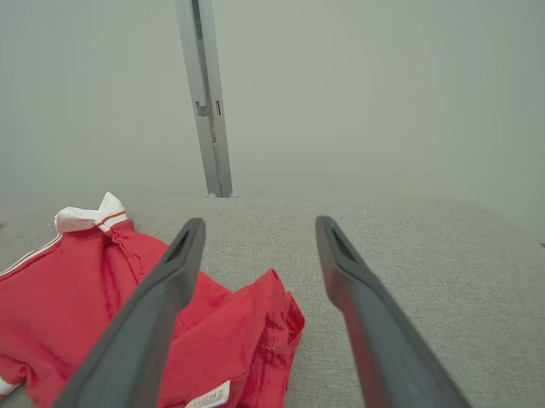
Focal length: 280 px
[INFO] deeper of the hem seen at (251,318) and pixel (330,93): Pixel (330,93).
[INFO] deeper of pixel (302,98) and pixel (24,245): Pixel (302,98).
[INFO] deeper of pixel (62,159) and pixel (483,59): Pixel (62,159).
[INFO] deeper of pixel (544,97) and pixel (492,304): Pixel (544,97).
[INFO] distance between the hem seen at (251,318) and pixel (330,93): 61 cm.
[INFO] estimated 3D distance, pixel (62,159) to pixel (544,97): 127 cm.
